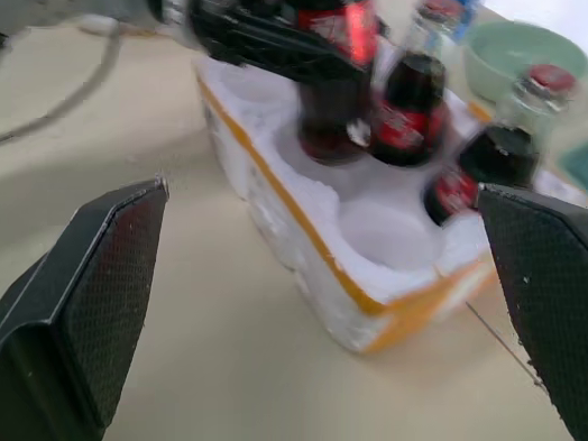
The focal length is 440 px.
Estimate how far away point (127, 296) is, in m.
0.076
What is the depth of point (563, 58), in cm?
52.8
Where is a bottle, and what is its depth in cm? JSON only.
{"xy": [503, 155], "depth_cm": 25.6}
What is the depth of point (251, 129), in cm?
31.1
